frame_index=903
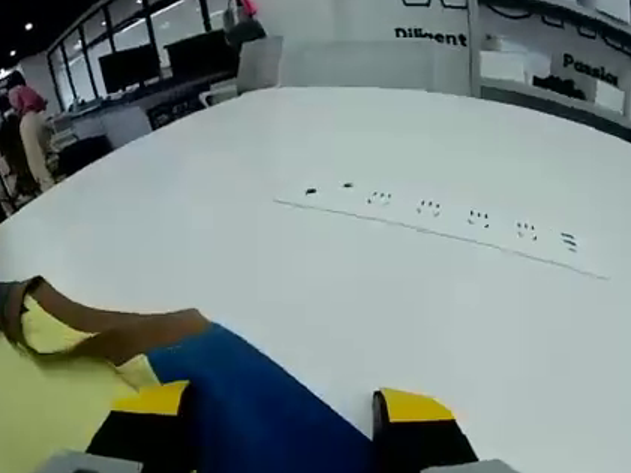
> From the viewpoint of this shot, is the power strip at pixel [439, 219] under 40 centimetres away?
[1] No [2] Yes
[2] Yes
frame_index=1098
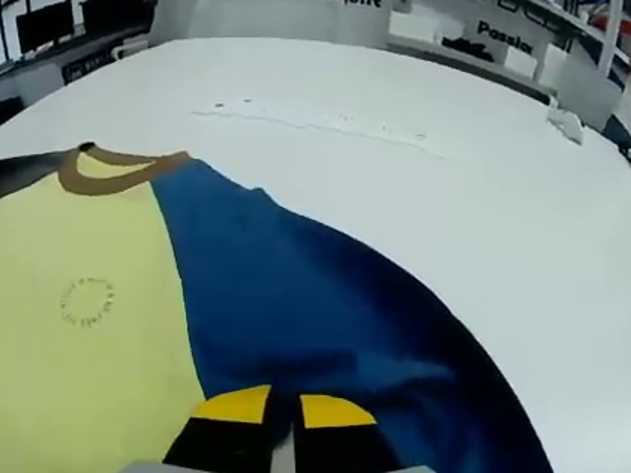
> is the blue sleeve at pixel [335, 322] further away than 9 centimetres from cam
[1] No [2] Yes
[2] Yes
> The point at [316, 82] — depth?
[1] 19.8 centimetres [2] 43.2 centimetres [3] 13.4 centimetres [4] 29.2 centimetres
[2] 43.2 centimetres
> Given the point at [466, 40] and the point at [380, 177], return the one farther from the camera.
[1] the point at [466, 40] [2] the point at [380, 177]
[1] the point at [466, 40]
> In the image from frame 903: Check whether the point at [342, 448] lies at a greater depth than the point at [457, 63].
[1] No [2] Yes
[1] No
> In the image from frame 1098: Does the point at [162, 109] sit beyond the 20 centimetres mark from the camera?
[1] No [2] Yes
[2] Yes
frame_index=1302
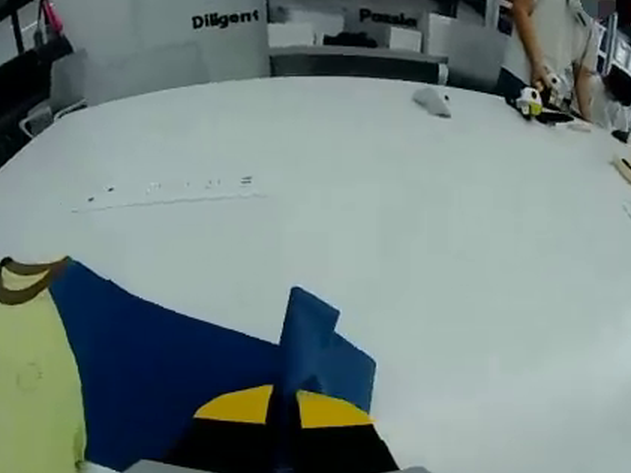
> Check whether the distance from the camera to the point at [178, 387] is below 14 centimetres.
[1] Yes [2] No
[2] No
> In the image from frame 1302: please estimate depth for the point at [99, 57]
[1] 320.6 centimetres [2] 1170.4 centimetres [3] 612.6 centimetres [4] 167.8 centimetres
[4] 167.8 centimetres
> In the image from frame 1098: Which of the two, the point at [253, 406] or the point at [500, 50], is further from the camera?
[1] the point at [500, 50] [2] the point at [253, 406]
[1] the point at [500, 50]
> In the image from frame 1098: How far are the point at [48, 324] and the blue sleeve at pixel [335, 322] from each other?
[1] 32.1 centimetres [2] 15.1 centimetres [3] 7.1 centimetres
[2] 15.1 centimetres
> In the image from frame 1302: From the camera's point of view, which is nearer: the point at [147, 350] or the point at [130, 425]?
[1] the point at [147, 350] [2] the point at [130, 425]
[2] the point at [130, 425]
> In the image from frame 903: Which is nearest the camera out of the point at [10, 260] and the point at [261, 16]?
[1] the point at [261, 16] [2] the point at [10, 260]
[2] the point at [10, 260]
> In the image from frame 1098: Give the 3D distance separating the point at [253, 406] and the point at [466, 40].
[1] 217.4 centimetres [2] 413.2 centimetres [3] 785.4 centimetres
[1] 217.4 centimetres
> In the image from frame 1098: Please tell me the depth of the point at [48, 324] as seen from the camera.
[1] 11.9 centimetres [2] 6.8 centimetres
[1] 11.9 centimetres
